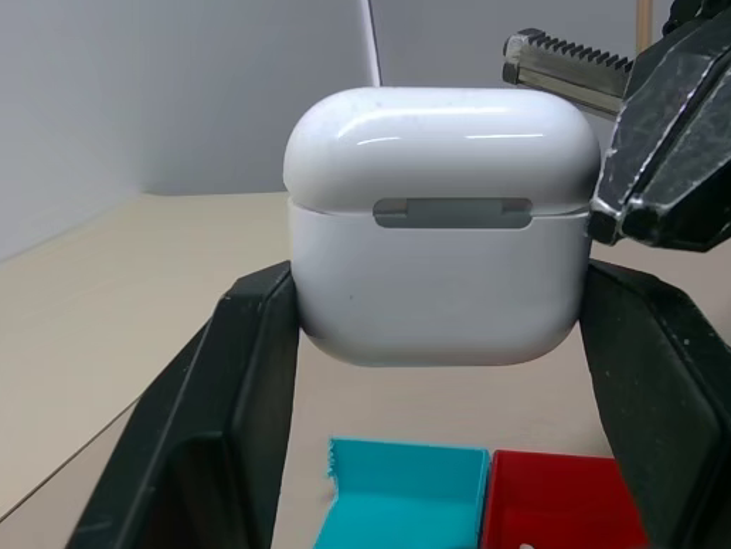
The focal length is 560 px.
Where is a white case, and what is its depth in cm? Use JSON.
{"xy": [441, 227], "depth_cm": 8.3}
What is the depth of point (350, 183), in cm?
7.9
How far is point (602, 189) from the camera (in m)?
0.076
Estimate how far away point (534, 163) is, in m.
0.078
